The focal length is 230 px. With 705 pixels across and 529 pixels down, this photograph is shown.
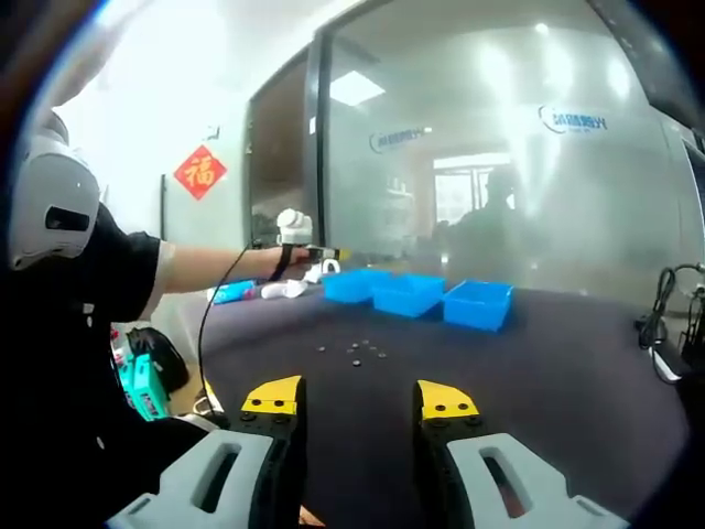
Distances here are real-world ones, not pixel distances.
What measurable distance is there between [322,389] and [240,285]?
485 mm

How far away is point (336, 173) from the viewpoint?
0.984 m

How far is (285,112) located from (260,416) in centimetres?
170.3

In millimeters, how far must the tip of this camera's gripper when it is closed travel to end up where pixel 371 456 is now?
96

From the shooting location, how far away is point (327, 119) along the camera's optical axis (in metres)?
0.958

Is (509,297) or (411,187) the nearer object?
(509,297)

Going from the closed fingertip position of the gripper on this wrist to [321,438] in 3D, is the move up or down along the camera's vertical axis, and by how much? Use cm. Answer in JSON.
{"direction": "down", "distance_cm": 9.2}

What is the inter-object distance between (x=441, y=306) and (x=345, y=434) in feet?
1.282

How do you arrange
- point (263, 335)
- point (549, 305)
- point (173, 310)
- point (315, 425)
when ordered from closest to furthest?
1. point (315, 425)
2. point (263, 335)
3. point (549, 305)
4. point (173, 310)

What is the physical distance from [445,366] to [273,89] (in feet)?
6.581

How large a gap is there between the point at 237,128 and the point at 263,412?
6.925 feet

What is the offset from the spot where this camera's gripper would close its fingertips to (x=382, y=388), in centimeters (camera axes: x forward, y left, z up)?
(11.3, -0.8, -7.6)

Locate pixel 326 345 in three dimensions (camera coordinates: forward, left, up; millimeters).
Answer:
(355, 61, -116)

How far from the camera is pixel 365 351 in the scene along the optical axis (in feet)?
1.091

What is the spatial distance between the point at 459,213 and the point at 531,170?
0.909 feet

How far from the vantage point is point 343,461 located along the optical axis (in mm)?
141

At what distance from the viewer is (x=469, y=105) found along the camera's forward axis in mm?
564

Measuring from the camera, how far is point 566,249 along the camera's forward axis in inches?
18.98

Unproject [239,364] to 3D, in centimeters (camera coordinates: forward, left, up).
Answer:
(28.3, 18.1, -13.3)

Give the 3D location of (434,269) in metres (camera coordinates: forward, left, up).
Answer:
(0.777, -0.236, 0.009)

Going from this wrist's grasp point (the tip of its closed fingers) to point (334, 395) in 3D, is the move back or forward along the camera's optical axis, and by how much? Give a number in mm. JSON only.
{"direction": "forward", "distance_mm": 104}

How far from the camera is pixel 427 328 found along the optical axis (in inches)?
15.67

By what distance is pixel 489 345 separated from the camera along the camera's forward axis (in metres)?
0.310

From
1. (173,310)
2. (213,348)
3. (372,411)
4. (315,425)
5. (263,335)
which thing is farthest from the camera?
(173,310)

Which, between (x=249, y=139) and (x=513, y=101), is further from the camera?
(x=249, y=139)

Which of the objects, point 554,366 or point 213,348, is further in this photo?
point 213,348

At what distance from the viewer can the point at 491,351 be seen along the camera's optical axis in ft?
0.963
